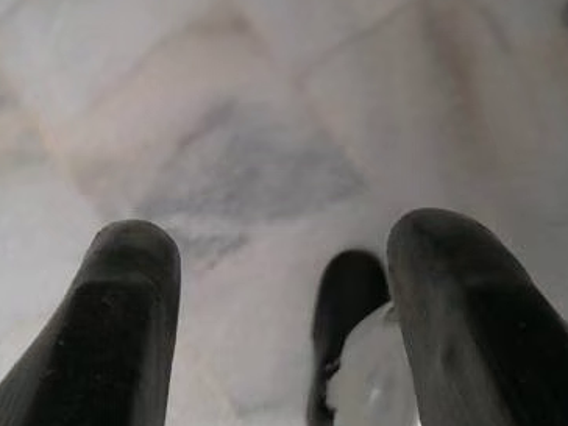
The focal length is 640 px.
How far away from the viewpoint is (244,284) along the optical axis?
655 mm

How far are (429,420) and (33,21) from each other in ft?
2.324

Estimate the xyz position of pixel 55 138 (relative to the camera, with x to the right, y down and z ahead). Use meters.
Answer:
(-0.245, -0.080, 0.670)

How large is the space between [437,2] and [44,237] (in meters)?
0.484

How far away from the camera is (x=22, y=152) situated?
669 mm

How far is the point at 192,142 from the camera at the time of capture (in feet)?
2.187

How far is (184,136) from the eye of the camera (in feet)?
2.189

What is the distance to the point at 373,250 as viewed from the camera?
0.656 metres

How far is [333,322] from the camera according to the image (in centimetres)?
62.7

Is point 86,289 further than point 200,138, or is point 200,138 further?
point 200,138

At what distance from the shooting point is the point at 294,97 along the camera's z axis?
66.9 centimetres

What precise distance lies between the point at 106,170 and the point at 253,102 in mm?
172

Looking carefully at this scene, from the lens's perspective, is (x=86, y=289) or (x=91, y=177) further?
(x=91, y=177)

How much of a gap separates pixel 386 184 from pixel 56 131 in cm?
35.4

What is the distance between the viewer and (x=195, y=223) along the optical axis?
2.166 ft

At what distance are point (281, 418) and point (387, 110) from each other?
335 millimetres

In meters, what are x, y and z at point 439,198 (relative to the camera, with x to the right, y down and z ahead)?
(0.158, -0.014, 0.659)

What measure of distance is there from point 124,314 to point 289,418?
1.997ft

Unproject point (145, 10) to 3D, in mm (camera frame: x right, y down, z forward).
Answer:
(-149, -219, 679)

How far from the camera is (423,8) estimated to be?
0.675 metres

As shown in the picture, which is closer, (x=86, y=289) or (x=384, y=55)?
(x=86, y=289)
